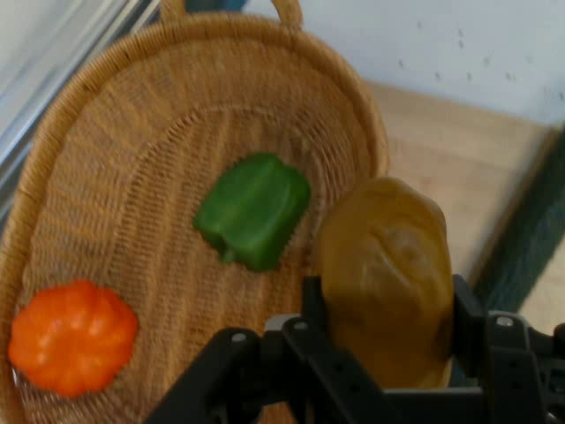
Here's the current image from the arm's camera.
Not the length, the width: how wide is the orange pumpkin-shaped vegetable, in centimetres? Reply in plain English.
Edge to edge, the orange pumpkin-shaped vegetable spans 7.8 centimetres.
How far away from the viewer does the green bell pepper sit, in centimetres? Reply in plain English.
From the lens, the green bell pepper is about 36.8 centimetres away.
